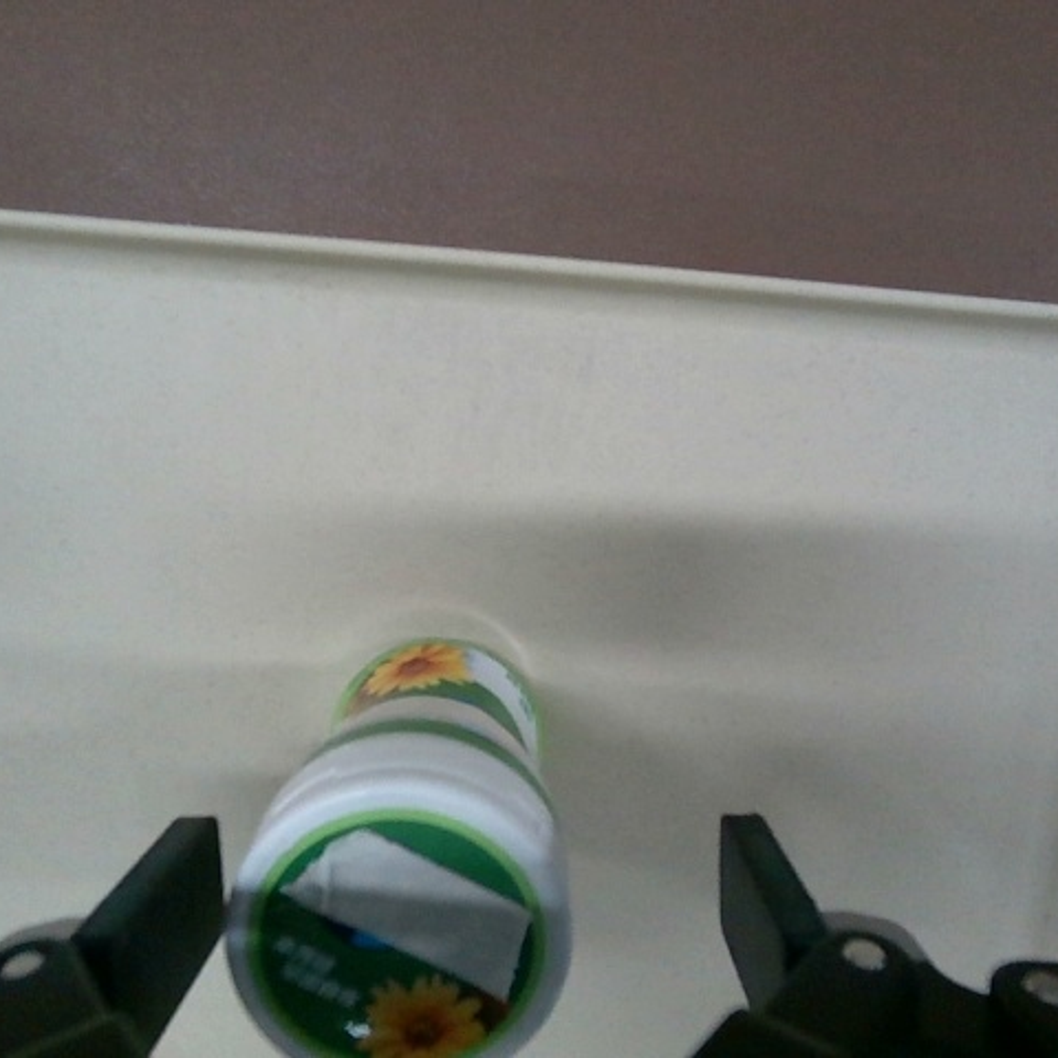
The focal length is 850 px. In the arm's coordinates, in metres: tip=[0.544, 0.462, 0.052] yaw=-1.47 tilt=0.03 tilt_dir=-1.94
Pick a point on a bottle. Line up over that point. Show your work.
Bottle: at (397, 926)
Spot straight below the gripper: (474, 821)
Offset right in the image ≈ -0.010 m
Offset up in the image ≈ 0.001 m
Image right, in the arm's axes = (cos(yaw), sin(yaw)) = (cos(-1.47), sin(-1.47)) = (0.101, -0.995)
Image up, in the arm's axes = (-sin(yaw), cos(yaw)) = (0.995, 0.101)
Move = offset right * image right + offset up * image up = -0.010 * (0.101, -0.995) + 0.001 * (0.995, 0.101) = (0.000, 0.010) m
Goal = tip + move = (0.544, 0.462) + (0.000, 0.010) = (0.544, 0.472) m
Length of the move = sqrt(0.000^2 + 0.010^2) = 0.010 m
Lined up before the move (within 0.02 m)? 0.010 < 0.02, so yes
